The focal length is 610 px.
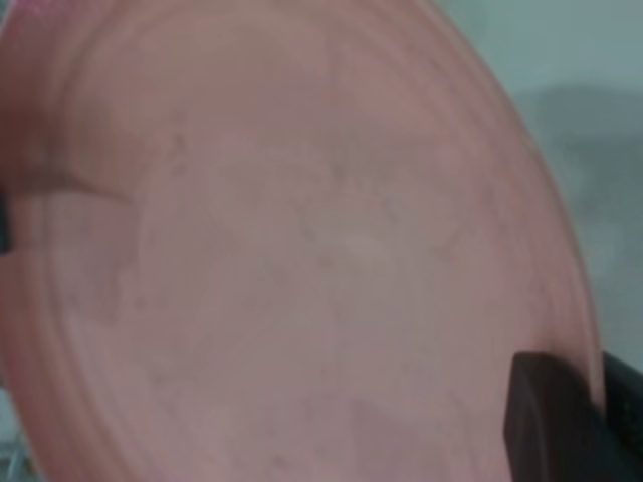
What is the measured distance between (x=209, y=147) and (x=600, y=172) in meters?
0.136

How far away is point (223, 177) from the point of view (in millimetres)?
192

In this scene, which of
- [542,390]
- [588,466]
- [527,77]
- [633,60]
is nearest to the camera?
[588,466]

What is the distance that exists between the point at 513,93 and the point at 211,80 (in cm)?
12.7

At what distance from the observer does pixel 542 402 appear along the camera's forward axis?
10.2 cm

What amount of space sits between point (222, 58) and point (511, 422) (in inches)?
5.16

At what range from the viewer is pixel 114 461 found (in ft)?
0.791

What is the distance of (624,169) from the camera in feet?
0.693

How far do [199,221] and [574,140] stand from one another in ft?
0.455

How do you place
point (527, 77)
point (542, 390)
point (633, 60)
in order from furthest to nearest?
point (527, 77), point (633, 60), point (542, 390)

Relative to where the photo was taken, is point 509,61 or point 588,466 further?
point 509,61

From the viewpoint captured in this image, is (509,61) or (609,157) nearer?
(609,157)

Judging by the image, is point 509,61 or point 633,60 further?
point 509,61

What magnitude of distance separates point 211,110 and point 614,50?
0.144 meters

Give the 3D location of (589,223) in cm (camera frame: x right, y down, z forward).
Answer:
(9.6, -0.8, 21.8)

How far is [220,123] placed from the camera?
0.623 ft

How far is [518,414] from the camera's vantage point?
108 millimetres

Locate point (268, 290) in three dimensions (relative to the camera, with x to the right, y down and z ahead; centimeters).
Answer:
(-1.4, 1.4, 18.7)

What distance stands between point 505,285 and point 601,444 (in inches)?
2.13

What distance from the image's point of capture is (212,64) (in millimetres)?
188

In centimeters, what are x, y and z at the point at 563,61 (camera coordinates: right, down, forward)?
(9.4, -7.0, 23.4)

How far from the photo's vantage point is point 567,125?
0.751 feet

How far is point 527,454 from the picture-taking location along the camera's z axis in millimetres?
98
